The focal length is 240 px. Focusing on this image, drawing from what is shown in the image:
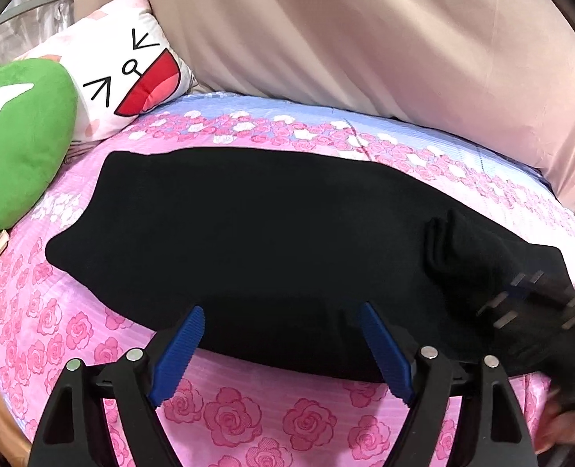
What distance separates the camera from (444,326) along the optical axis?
14.7cm

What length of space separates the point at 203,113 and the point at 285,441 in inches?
20.57

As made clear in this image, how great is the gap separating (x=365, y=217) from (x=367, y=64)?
1.082 ft

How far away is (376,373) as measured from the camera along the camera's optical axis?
0.13 metres

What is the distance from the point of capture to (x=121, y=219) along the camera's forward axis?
7.68 inches

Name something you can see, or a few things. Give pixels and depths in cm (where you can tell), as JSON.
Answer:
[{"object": "white cartoon-face pillow", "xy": [126, 71], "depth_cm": 32.3}, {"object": "green plush cushion", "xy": [13, 142]}, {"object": "pink rose-print bed", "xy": [243, 419], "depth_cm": 11.5}, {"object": "beige curtain", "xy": [360, 44], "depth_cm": 30.2}]

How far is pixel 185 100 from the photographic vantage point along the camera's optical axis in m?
0.49

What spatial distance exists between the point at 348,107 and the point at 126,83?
47.0 centimetres

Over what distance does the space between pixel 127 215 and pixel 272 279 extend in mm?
158

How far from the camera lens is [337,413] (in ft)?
0.39

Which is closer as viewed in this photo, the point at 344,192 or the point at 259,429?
the point at 259,429

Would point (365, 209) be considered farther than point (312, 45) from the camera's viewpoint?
No

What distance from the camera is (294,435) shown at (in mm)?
110

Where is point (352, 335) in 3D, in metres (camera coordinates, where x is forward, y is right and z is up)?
(0.143, 0.043, -0.066)

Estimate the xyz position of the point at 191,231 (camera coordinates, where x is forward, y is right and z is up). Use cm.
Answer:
(18.5, -7.7, 0.2)

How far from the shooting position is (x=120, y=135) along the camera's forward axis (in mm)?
383

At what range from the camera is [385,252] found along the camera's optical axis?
179 mm

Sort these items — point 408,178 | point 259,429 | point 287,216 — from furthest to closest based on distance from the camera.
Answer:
point 408,178, point 287,216, point 259,429
